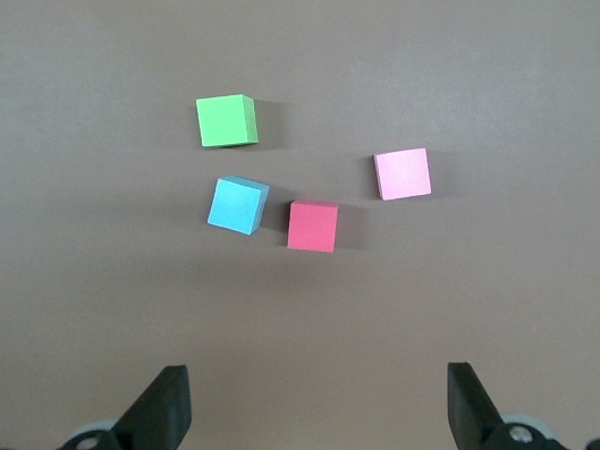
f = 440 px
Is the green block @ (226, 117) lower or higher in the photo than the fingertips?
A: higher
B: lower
A

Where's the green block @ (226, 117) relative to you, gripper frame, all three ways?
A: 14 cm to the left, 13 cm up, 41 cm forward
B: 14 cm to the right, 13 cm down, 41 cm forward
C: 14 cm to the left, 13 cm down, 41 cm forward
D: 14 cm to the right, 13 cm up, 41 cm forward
A

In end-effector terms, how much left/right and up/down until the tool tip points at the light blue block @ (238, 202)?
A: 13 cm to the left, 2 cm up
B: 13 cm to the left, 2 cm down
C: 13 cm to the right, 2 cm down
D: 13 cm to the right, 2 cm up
A

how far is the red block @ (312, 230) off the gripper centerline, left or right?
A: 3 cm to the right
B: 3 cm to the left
B

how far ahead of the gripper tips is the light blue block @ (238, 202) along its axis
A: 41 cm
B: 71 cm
A

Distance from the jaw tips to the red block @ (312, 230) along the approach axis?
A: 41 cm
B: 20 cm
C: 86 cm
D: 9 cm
A

